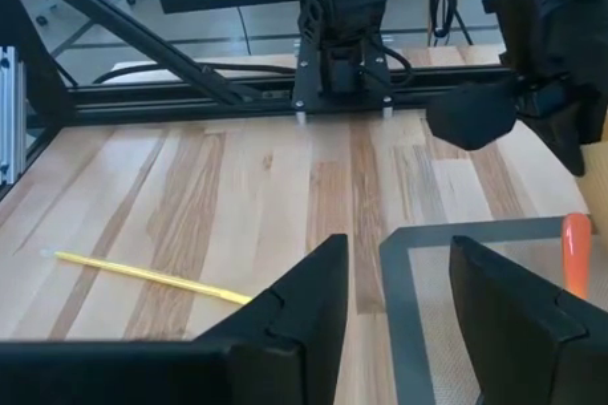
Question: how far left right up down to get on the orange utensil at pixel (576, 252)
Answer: right by 0.110 m and down by 0.066 m

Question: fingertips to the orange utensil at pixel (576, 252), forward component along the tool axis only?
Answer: 0.113 m

